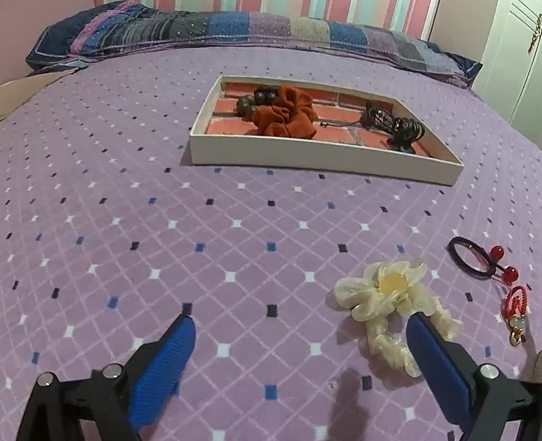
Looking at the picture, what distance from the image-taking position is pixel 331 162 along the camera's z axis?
0.276 m

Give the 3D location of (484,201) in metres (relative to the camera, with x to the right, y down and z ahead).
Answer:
(0.283, -0.030, 0.282)

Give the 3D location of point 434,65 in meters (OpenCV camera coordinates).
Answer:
(0.756, -0.766, 0.979)

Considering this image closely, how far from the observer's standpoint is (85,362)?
0.392 feet

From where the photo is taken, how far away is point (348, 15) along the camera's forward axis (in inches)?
50.68

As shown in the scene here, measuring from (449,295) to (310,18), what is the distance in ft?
3.936

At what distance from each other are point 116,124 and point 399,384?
1.477ft

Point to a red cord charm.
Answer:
(515,304)

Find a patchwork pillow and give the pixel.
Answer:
(233,30)

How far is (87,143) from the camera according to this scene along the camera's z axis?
12.02 inches

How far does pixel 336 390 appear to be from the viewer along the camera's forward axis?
4.87 inches

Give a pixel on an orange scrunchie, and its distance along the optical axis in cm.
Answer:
(286, 112), 31.8 cm

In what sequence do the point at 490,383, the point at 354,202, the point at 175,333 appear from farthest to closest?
the point at 354,202 > the point at 175,333 > the point at 490,383

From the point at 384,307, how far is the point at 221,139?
0.205 meters

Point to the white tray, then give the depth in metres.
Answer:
(325,154), 0.269 metres

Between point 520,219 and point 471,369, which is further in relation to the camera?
point 520,219

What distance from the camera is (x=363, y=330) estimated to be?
151 millimetres

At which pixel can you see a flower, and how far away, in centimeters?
(392,296), 14.4 centimeters

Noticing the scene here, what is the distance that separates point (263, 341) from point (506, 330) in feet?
0.641

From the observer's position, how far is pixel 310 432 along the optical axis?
0.350ft

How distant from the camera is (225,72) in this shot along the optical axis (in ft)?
1.806
